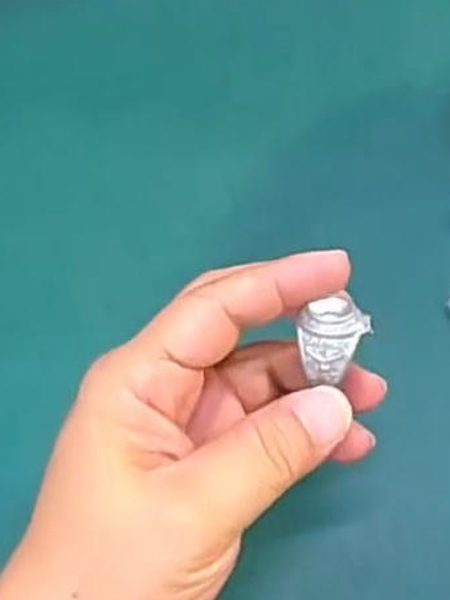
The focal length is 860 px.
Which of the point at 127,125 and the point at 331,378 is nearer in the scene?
the point at 331,378

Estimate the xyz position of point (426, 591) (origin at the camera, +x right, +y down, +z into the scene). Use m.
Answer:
(0.073, 0.104, 0.326)

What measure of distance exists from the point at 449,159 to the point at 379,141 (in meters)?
0.032

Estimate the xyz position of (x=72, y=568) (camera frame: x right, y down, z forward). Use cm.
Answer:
(-3.9, 6.8, 23.2)

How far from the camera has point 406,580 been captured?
32.7 cm

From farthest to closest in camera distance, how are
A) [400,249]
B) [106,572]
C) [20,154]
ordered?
1. [20,154]
2. [400,249]
3. [106,572]

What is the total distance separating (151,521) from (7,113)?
0.249 m

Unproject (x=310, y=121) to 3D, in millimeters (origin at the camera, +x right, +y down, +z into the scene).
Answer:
(40, -84, 393)

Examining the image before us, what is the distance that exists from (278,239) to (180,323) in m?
0.141

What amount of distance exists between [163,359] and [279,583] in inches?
4.94

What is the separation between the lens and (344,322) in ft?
0.812

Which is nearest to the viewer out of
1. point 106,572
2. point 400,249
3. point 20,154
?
point 106,572

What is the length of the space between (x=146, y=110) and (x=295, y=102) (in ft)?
0.238

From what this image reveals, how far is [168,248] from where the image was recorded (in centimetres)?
38.1

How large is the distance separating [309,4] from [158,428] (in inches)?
10.27

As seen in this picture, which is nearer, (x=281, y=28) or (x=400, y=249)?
(x=400, y=249)

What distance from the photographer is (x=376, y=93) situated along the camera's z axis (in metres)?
0.394

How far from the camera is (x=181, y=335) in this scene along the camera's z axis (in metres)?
0.243

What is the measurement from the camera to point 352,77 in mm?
399

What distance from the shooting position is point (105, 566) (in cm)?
22.8

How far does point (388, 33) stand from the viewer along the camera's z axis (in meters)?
0.408

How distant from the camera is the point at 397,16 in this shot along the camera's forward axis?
0.412m
